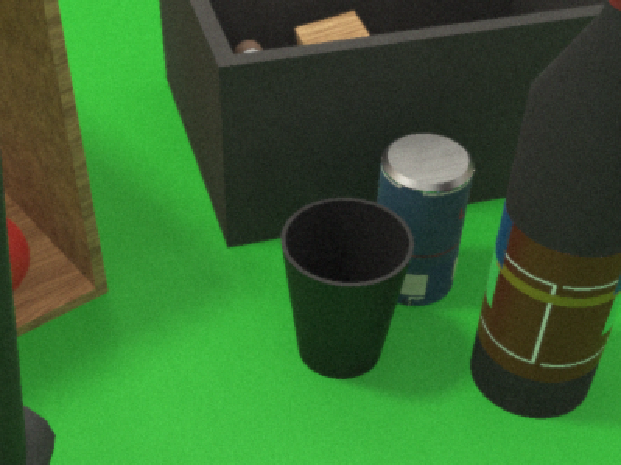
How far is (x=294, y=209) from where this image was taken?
0.797 metres

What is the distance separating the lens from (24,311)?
28.72 inches

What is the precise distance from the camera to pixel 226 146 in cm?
73.6

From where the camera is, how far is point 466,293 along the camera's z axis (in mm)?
770

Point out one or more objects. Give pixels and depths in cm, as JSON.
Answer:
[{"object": "cup", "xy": [344, 254], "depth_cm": 70.9}, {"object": "can", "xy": [430, 209], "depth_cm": 68.7}, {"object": "bottle", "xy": [581, 199], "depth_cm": 55.0}]

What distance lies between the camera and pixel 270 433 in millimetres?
662

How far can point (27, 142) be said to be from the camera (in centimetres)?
72.9

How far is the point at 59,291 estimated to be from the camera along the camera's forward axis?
0.746m

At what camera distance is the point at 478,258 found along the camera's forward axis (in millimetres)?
801
